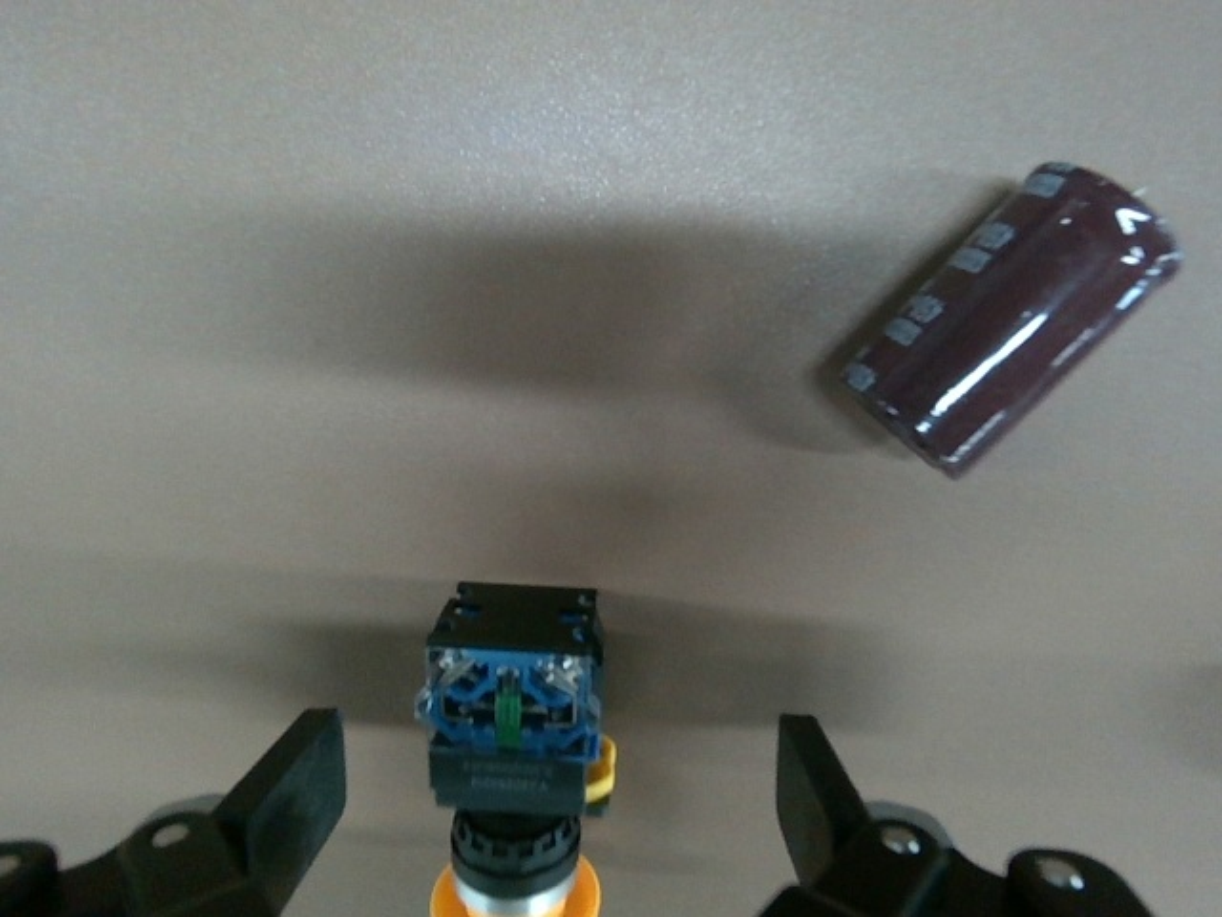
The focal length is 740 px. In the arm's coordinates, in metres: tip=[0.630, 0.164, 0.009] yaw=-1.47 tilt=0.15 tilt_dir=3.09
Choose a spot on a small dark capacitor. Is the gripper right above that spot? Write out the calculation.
Small dark capacitor: at (1054, 268)
Spot straight below the gripper: (567, 730)
Gap right in the image ≈ 0.085 m
Gap up in the image ≈ 0.099 m
Image right, in the arm's axes = (cos(yaw), sin(yaw)) = (cos(-1.47), sin(-1.47)) = (0.101, -0.995)
Image up, in the arm's axes = (-sin(yaw), cos(yaw)) = (0.995, 0.101)
Move = gap right × image right + gap up × image up = 0.085 × (0.101, -0.995) + 0.099 × (0.995, 0.101) = (0.107, -0.075) m
Goal = tip + move = (0.630, 0.164) + (0.107, -0.075) = (0.737, 0.089) m
Length of the move = √(0.107² + (-0.075)²) = 0.131 m
Lined up (within 0.02 m)? 0.131 ≥ 0.02, so no
